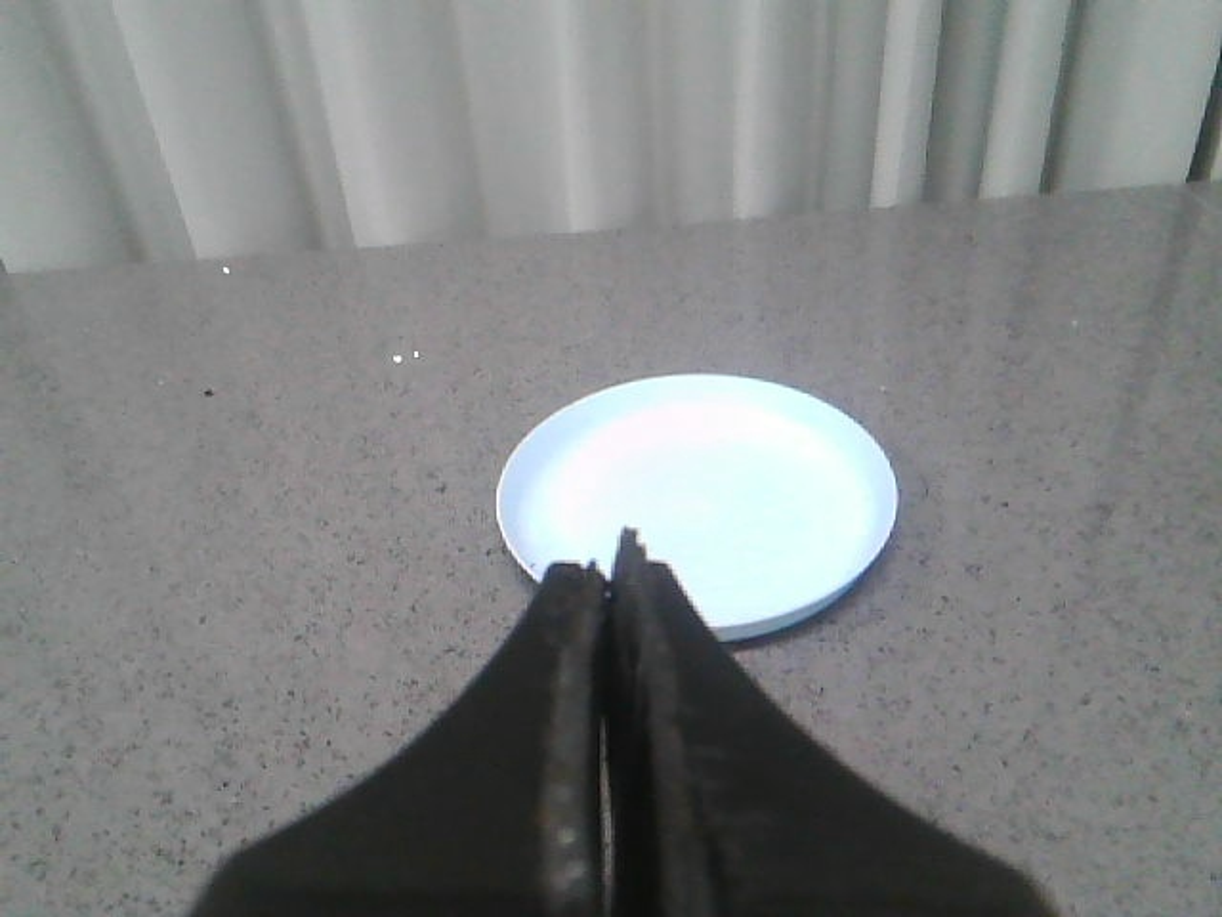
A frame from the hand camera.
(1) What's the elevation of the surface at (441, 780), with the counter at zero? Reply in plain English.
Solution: It's 235 mm up.
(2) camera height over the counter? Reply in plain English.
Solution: It's 295 mm up.
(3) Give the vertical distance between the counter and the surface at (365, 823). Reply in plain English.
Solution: Its height is 238 mm.
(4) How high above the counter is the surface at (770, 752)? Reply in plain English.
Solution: It's 229 mm up.
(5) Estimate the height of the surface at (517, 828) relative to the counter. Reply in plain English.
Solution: Its height is 238 mm.
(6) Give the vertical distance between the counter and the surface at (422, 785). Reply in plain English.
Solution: Its height is 235 mm.
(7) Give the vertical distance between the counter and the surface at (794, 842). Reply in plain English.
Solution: Its height is 235 mm.
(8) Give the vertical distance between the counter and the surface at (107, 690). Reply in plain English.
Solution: It's 0 mm up.
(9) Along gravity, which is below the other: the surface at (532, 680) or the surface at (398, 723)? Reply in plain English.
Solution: The surface at (398, 723) is lower.
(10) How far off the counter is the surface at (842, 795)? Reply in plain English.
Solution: It's 231 mm up.
